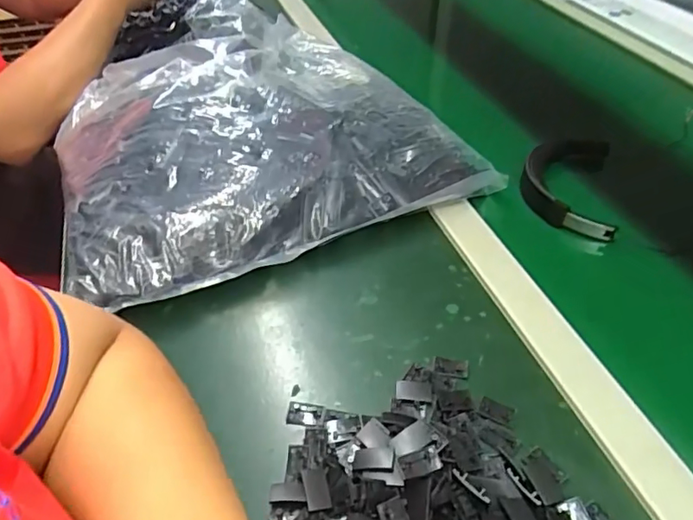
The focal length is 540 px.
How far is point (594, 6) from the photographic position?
92.7 centimetres

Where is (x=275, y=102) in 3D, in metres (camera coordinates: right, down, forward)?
(-0.066, -0.145, 0.494)

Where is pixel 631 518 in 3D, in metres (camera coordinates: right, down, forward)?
(0.171, 0.156, 0.322)

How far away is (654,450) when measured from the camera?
33.9cm

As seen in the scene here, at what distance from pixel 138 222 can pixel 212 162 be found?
79 millimetres

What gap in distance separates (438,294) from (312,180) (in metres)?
0.15

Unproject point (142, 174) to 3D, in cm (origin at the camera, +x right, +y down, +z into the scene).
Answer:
(-17.3, -7.3, 45.4)

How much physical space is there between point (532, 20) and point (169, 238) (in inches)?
34.59

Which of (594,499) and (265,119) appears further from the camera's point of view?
(265,119)

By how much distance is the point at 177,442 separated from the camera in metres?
0.26

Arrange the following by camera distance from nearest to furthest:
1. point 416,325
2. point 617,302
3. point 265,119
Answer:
point 416,325 → point 265,119 → point 617,302

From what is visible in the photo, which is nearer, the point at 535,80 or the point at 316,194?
the point at 316,194

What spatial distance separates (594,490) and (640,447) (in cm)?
4.2

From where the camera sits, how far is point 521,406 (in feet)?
1.24

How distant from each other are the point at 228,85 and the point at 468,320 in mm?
306

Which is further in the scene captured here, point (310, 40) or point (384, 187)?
point (310, 40)

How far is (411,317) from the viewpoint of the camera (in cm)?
43.8

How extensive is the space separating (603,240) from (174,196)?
39.4 centimetres

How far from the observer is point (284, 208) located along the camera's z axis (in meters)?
0.46

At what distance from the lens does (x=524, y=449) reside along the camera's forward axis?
0.35 metres

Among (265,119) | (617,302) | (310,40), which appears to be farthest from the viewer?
(310,40)

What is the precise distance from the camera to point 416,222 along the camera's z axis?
0.53 m

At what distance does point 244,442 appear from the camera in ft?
1.19
